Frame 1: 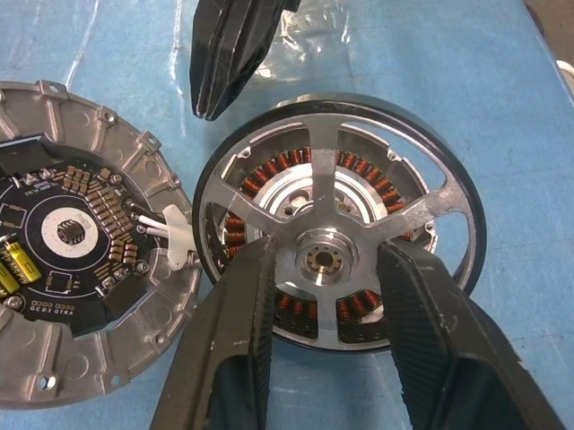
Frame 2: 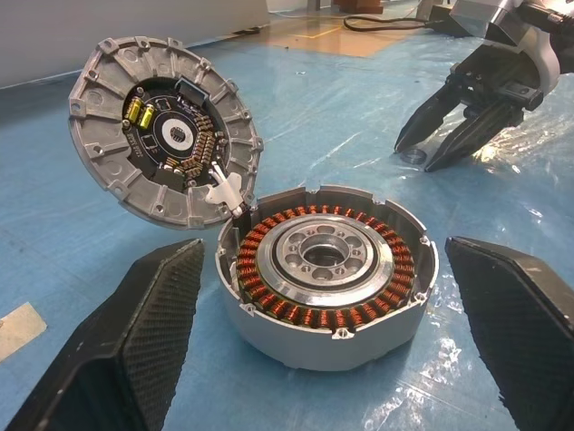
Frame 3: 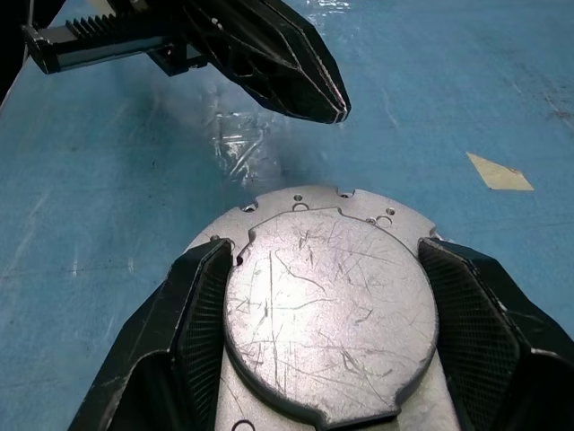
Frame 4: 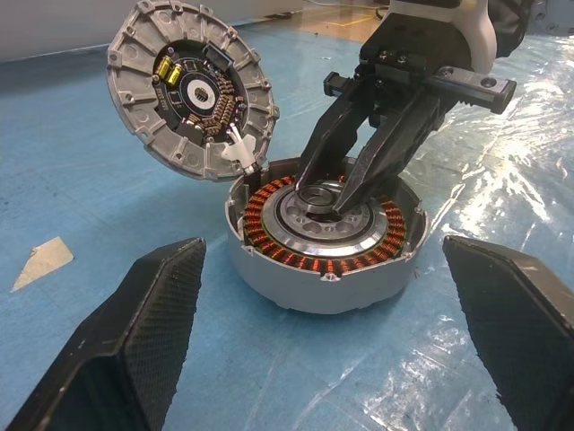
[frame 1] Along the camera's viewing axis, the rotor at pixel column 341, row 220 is 4 in out.
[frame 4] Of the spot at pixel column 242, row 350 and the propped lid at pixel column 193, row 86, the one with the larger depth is the propped lid at pixel column 193, row 86.
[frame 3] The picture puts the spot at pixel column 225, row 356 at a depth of 3 in.
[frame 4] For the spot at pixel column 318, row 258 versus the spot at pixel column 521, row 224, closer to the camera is the spot at pixel column 318, row 258.
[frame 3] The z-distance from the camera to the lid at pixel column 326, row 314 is 3 in.
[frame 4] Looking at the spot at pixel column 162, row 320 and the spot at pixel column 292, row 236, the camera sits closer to the spot at pixel column 162, row 320.
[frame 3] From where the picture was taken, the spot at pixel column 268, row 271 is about 3 in away.
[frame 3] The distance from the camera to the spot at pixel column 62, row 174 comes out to 7 in.
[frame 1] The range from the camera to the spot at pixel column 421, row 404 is 3 in.
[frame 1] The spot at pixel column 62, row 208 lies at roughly 4 in from the camera.
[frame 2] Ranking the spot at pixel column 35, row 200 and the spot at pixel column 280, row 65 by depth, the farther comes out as the spot at pixel column 280, row 65.
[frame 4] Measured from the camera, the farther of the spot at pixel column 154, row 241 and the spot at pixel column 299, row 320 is the spot at pixel column 154, row 241.
